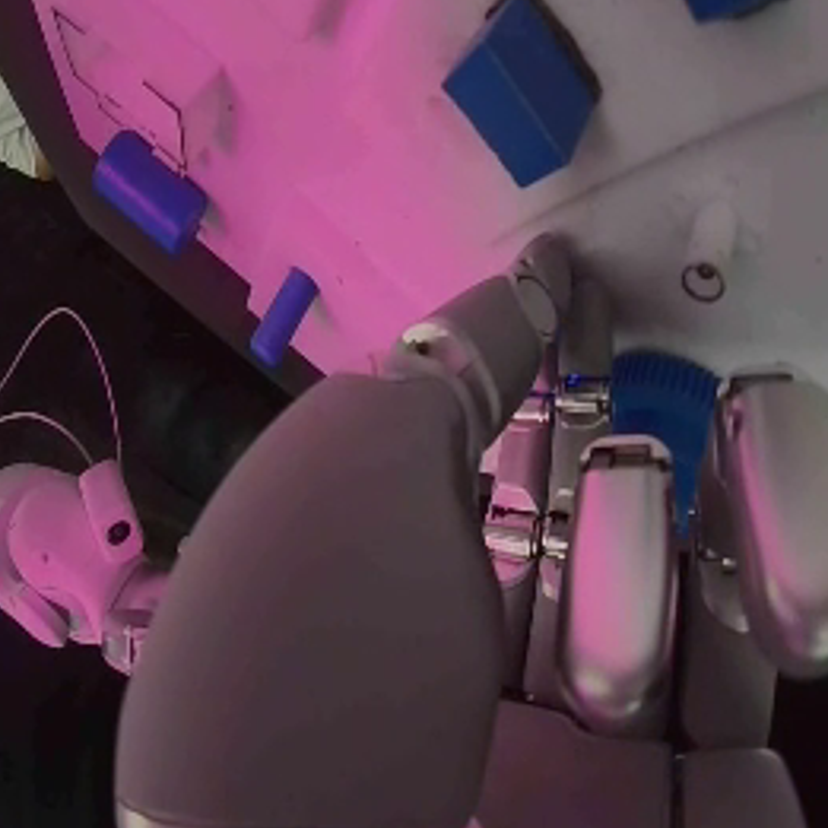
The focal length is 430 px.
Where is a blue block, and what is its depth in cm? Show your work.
Pixel: (528, 87)
Opposite edges: (482, 32), (572, 147)
Apparent size = √((572 - 482)² + (147 - 32)²) = 146 px
Physical size ≈ 2.0 cm
Distance = focal length · physical size / apparent size = 430 · 2.0 / 146 = 5.9 cm
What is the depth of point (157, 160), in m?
0.181
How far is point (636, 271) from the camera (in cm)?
10.3
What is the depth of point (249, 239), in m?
0.220
